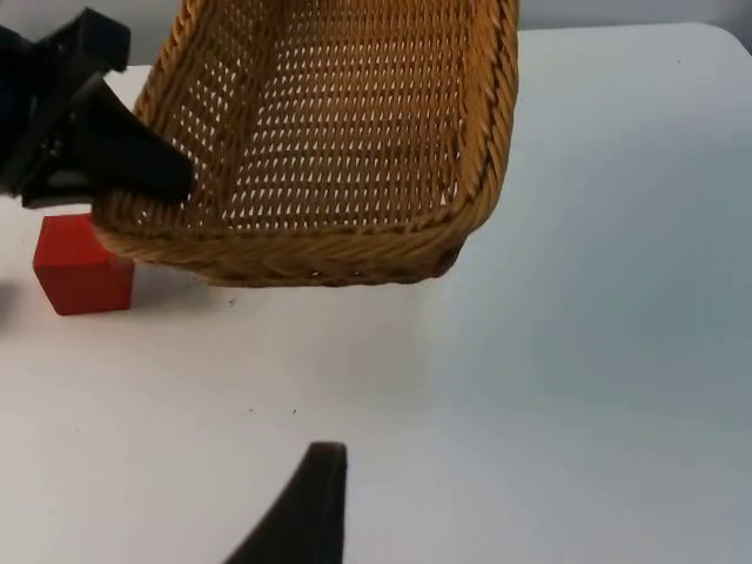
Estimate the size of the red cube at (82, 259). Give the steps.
Actual size ≈ 6.8 cm
Edge pixels: (80, 215), (85, 313)
Size in pixels = √((85 − 80)² + (313 − 215)²) = 98 px
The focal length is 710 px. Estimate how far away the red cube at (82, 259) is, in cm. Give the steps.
Depth = focal length × actual size ÷ size in pixels = 710 × 6.8 ÷ 98 = 49.3 cm
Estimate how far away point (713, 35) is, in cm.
76.1
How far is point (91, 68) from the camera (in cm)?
28.5
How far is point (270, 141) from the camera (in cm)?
43.5
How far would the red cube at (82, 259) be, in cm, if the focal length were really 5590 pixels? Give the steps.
Depth = focal length × actual size ÷ size in pixels = 5590 × 6.8 ÷ 98 = 387.9 cm
